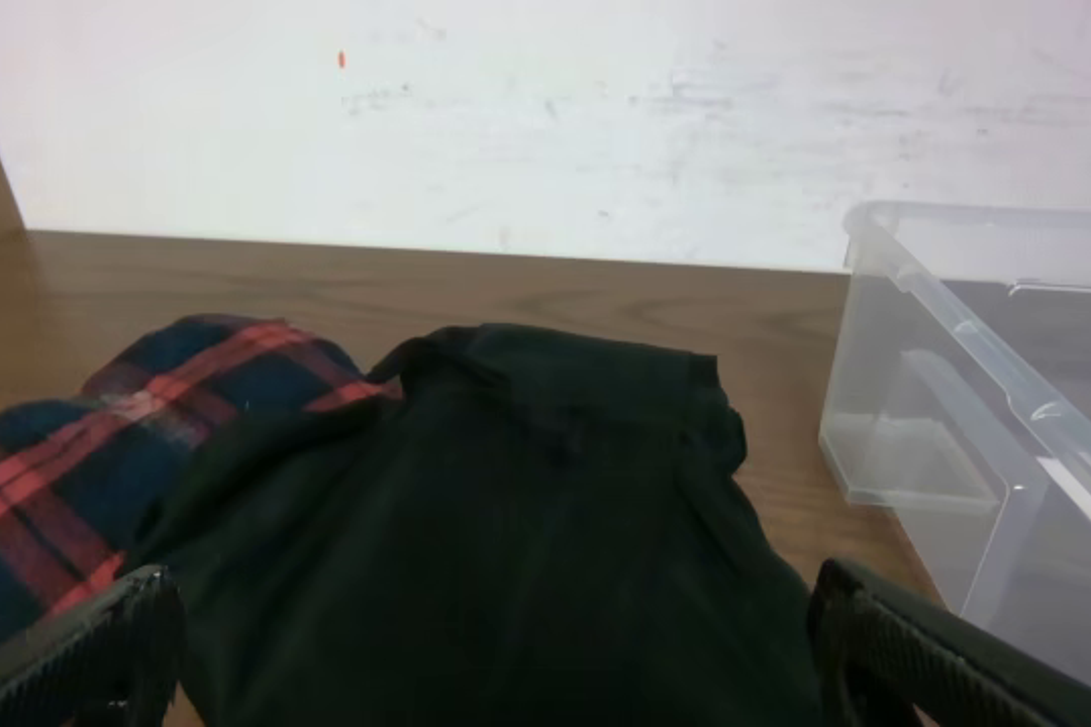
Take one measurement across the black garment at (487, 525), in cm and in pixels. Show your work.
Real size ≈ 25.6 cm
Endpoints: (146, 525), (758, 525)
Apparent size = 758 − 146 = 612 px
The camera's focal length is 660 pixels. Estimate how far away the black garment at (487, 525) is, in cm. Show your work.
Depth = focal length × real size ÷ apparent size = 660 × 25.6 ÷ 612 = 27.6 cm
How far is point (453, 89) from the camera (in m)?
0.54
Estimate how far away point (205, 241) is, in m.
0.64
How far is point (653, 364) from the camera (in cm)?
38.0
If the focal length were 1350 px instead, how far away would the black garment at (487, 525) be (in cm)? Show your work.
Depth = focal length × real size ÷ apparent size = 1350 × 25.6 ÷ 612 = 56.5 cm
